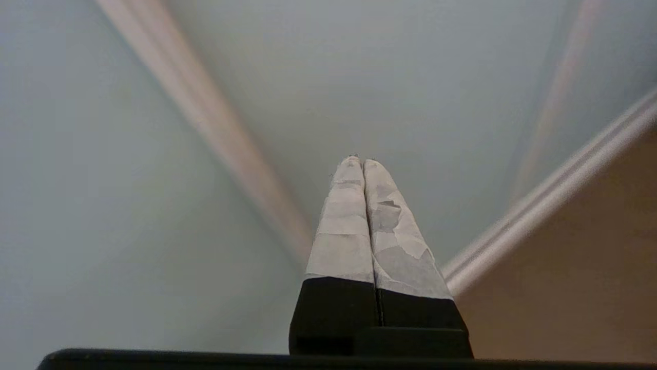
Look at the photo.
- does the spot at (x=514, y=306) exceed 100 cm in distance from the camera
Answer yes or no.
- no
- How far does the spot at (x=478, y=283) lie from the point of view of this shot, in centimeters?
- Its depth is about 87.4 cm.
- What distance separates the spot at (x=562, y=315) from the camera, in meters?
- It's roughly 0.787 m from the lens.
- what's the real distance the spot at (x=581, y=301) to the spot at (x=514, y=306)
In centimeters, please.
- 15.7 cm or so.
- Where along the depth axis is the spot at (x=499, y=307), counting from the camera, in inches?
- The depth is 32.6 in.
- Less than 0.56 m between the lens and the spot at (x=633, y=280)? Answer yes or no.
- no
